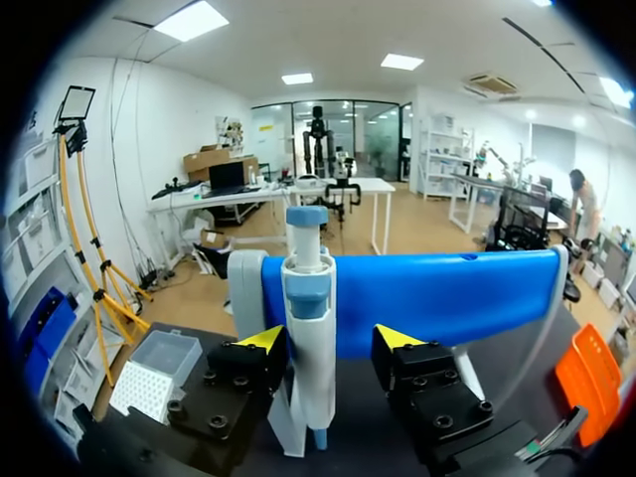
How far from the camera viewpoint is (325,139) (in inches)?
105.74

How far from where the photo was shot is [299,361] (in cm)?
8.8

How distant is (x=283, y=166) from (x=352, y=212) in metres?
3.044

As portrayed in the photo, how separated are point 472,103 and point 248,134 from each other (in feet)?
18.024

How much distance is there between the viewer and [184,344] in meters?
0.305

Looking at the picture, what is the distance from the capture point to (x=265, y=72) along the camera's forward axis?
277.5 cm

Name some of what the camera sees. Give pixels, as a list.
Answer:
- white tip box (155, 373)

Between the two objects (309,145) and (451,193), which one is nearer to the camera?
(309,145)

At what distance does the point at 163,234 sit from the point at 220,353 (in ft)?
8.990

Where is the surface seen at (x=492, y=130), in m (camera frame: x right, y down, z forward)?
(3.842, -2.774, 3.237)

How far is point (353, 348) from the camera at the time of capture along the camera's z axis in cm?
12.8

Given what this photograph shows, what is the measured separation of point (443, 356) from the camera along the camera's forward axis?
67 millimetres

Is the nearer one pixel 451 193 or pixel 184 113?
pixel 184 113

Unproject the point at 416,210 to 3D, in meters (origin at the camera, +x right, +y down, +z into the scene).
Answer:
(1.500, -0.656, 3.338)

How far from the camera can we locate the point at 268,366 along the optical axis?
0.248 feet

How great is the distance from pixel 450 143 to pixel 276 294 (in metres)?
4.852

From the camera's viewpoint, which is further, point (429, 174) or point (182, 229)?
point (429, 174)

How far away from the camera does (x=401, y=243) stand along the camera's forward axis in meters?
2.310
